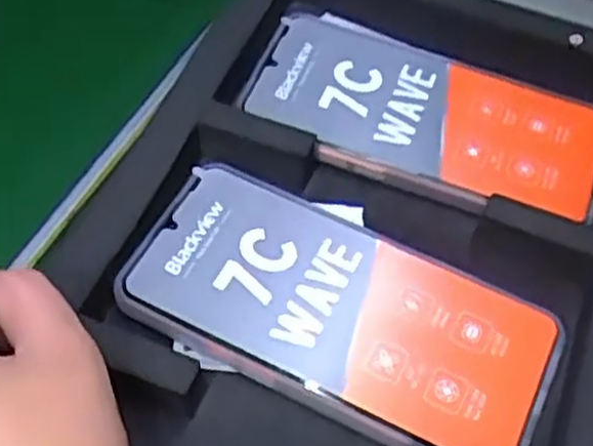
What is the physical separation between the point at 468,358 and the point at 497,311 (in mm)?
25

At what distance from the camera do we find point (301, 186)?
0.346 metres

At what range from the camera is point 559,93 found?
37.3cm

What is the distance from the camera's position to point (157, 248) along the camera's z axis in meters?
0.315

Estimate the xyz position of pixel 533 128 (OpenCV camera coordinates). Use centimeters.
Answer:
(10.9, -4.3, 36.3)

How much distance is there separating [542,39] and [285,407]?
0.735 ft

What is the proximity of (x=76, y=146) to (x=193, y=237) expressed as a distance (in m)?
0.679

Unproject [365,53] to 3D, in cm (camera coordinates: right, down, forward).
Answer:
(3.3, -8.2, 38.5)

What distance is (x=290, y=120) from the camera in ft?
1.163

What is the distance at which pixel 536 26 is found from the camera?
39.5cm

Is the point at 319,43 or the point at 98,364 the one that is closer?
the point at 98,364

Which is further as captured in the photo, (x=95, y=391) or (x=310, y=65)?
(x=310, y=65)

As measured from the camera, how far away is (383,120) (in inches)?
14.12

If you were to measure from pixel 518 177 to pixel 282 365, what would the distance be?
13.7 cm

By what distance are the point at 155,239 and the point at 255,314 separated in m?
0.052

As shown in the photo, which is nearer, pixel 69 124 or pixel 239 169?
pixel 239 169

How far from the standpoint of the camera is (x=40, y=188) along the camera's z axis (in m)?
0.987

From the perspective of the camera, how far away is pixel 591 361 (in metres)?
0.283

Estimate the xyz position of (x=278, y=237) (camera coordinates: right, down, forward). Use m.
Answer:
(-0.008, 0.006, 0.323)

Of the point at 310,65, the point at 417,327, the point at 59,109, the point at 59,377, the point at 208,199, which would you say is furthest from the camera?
the point at 59,109

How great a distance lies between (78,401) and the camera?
228 millimetres

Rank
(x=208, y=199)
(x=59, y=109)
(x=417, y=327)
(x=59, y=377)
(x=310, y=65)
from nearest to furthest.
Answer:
(x=59, y=377), (x=417, y=327), (x=208, y=199), (x=310, y=65), (x=59, y=109)

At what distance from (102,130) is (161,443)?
0.696 metres
